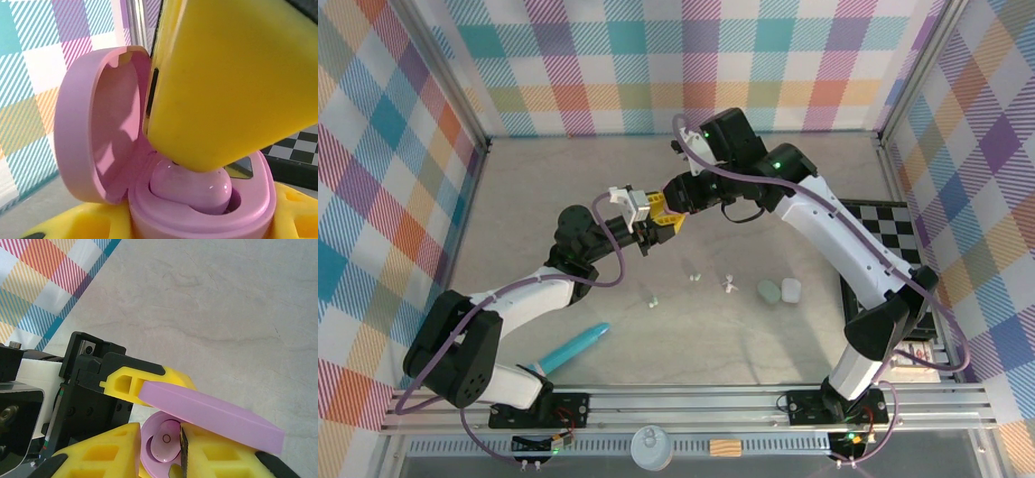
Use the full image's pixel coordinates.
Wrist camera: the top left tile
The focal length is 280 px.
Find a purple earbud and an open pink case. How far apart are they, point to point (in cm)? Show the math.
Purple earbud: at (191, 188), depth ≈ 6.6 cm
Open pink case: at (99, 132), depth ≈ 7.3 cm
Offset in the image plane ≈ 2.7 cm
Depth offset = 7.3 − 6.6 = 0.7 cm
Straight-line distance = √(offset in the image plane² + depth offset²) = √(2.7² + 0.7²) = 2.8 cm
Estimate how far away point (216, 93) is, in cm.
4.5
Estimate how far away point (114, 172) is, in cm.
7.9
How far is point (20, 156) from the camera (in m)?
0.529
